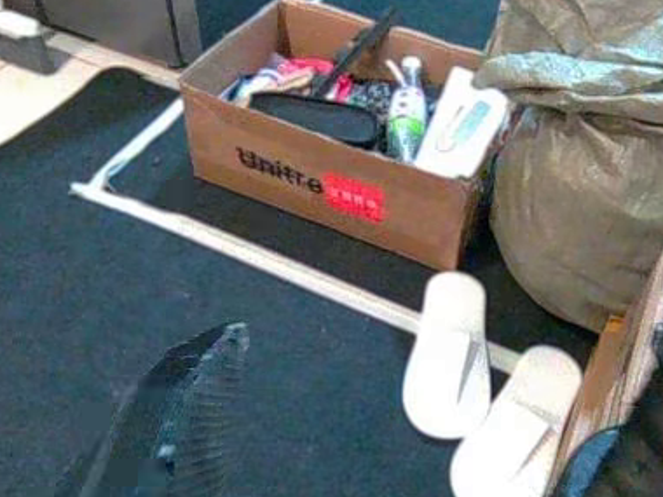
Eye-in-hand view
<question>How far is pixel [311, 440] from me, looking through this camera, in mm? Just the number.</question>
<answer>841</answer>
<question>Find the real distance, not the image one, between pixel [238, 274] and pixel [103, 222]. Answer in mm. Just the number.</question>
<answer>231</answer>
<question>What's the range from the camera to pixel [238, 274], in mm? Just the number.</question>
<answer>1016</answer>
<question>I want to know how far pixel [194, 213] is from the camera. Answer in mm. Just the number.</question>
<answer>1100</answer>
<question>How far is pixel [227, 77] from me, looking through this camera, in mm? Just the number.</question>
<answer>1149</answer>
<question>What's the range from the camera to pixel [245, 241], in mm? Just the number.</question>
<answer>1060</answer>
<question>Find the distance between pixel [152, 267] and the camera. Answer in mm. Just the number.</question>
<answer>1027</answer>
